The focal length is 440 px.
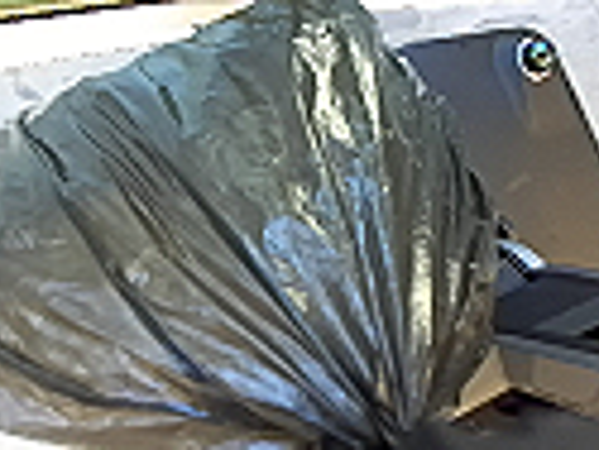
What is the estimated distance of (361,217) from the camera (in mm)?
136

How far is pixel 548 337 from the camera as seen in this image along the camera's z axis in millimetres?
269

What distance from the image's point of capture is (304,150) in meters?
0.144

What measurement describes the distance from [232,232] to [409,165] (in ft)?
0.209

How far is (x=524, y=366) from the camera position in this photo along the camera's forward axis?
0.904 feet

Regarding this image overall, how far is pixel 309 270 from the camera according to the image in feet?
0.429

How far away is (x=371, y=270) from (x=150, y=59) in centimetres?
13.3

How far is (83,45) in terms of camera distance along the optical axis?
0.694 m

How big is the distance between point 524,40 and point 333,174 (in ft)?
1.813

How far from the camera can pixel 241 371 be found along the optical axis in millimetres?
130

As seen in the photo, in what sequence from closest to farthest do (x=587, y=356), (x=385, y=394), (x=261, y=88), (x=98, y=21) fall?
(x=385, y=394), (x=261, y=88), (x=587, y=356), (x=98, y=21)

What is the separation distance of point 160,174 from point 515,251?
0.353m

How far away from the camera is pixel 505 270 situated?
1.256 feet

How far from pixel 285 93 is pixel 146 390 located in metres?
0.111

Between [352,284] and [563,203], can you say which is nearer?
[352,284]

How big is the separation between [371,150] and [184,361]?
0.298 feet

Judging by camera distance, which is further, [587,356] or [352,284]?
[587,356]

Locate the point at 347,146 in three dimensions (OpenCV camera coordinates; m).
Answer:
(0.016, -0.026, 0.145)

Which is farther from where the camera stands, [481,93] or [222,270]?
[481,93]

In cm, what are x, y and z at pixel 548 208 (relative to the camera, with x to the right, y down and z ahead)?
(30.7, -2.1, 54.4)

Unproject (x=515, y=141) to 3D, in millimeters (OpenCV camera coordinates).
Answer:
(268, -104, 548)

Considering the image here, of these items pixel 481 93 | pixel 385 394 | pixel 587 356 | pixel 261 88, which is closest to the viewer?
pixel 385 394

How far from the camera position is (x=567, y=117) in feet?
1.887
